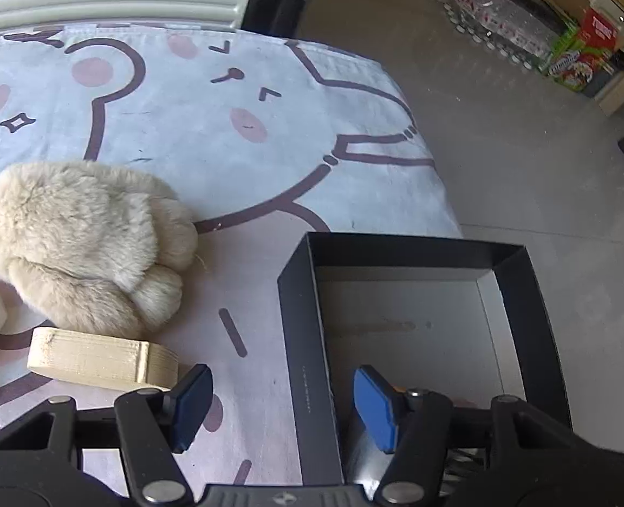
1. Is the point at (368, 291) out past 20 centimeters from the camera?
Yes
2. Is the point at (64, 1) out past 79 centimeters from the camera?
No
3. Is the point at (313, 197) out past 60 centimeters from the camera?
No
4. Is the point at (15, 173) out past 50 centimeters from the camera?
No
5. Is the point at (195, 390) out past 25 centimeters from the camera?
No
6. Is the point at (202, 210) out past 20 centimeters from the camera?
Yes
